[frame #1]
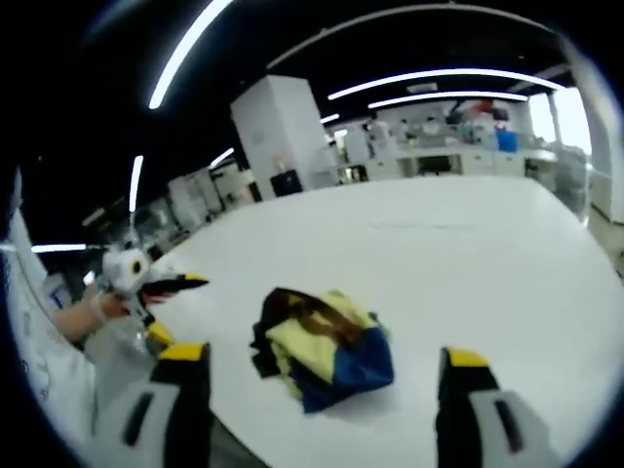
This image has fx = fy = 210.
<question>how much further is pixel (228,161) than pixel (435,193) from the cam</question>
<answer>13.9 ft</answer>
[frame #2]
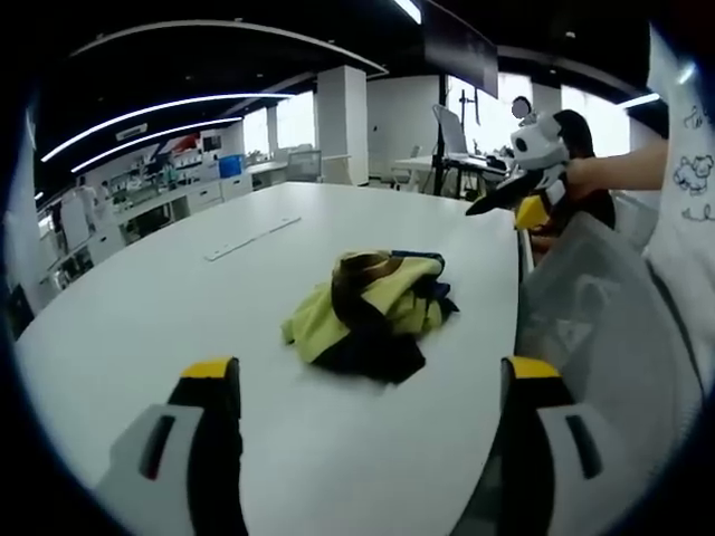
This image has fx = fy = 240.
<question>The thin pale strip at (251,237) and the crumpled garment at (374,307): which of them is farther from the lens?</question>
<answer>the thin pale strip</answer>
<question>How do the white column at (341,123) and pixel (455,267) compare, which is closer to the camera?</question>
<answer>pixel (455,267)</answer>
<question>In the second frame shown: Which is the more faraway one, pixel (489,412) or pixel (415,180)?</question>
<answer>pixel (415,180)</answer>
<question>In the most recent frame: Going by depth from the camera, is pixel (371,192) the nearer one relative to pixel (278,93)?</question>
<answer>yes</answer>
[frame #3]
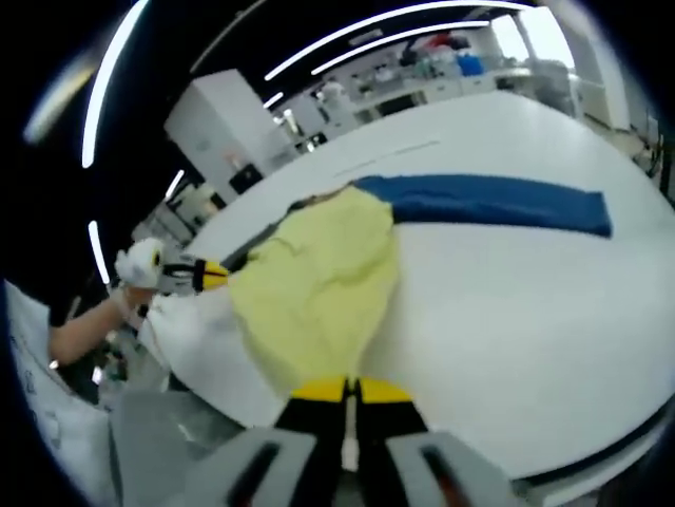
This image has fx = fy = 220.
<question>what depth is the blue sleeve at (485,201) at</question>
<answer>0.7 ft</answer>
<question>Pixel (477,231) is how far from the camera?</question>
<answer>0.7 ft</answer>
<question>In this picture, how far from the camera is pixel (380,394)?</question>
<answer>0.3 ft</answer>
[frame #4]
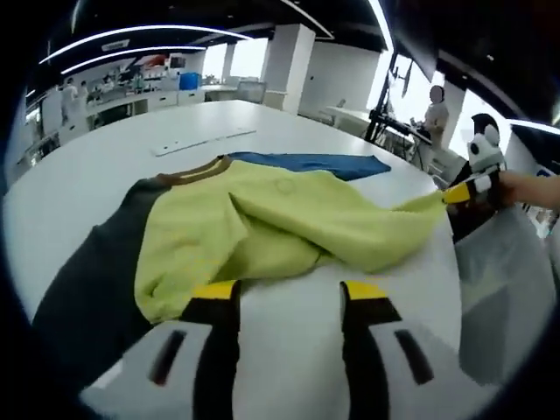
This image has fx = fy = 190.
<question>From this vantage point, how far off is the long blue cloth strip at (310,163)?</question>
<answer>1.2 ft</answer>
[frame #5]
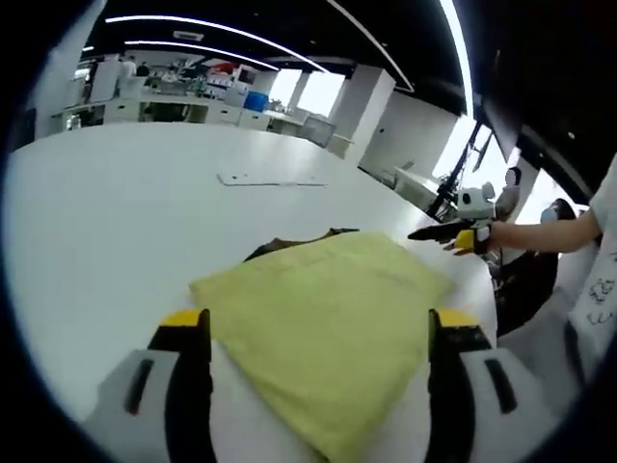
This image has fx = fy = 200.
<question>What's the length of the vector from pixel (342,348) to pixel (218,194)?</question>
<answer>1.0 ft</answer>
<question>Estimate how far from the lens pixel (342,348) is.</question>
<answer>0.5 ft</answer>
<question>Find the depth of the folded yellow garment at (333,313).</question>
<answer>0.7 ft</answer>
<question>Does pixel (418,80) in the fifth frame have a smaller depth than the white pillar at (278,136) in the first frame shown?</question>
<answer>no</answer>
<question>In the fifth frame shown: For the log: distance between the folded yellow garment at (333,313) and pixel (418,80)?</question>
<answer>16.8 ft</answer>
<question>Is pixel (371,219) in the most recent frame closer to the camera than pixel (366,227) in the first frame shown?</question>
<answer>yes</answer>
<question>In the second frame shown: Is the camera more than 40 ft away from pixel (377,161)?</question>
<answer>no</answer>
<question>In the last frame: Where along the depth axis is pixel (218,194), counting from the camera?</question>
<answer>1.0 ft</answer>
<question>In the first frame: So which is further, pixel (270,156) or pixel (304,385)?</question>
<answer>pixel (270,156)</answer>
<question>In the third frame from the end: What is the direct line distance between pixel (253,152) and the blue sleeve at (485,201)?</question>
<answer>9.9 ft</answer>
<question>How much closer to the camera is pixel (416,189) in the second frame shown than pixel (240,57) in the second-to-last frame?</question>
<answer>5.2 ft</answer>
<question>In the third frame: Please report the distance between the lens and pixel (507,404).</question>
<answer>0.3 ft</answer>
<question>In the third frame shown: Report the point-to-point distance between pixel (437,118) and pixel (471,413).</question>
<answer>2.5 ft</answer>
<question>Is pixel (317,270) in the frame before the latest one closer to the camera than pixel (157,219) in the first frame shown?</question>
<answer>yes</answer>
